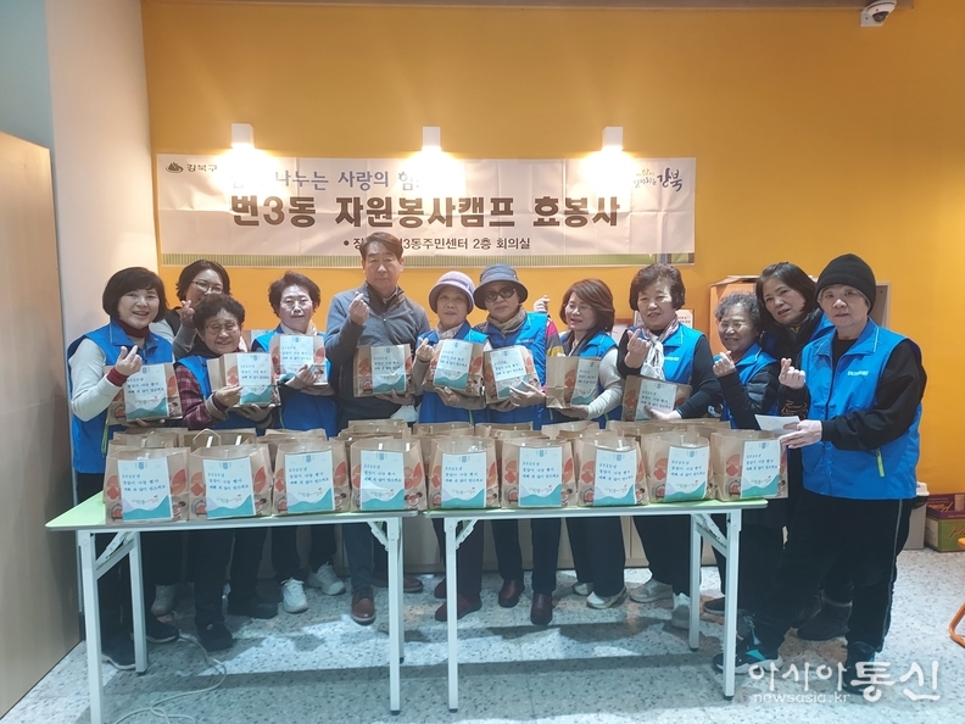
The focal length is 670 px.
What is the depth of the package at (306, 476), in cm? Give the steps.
Edges: (273, 476), (349, 476)
Physical span ≈ 26.4 cm
Span in the image = 349 - 273 = 76 px
Distance = focal length · physical span / span in the image = 670 · 26.4 / 76 = 232.7 cm
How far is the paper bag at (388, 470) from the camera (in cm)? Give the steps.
Edges: (350, 474), (424, 474)
Physical span ≈ 25.9 cm
Span in the image = 424 - 350 = 74 px
Distance = focal length · physical span / span in the image = 670 · 25.9 / 74 = 234.5 cm
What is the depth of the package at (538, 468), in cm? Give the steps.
Edges: (501, 472), (574, 472)
Physical span ≈ 25.9 cm
Span in the image = 574 - 501 = 73 px
Distance = focal length · physical span / span in the image = 670 · 25.9 / 73 = 237.7 cm
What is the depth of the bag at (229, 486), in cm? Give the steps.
Edges: (188, 482), (271, 482)
Physical span ≈ 28.4 cm
Span in the image = 271 - 188 = 83 px
Distance = focal length · physical span / span in the image = 670 · 28.4 / 83 = 229.3 cm
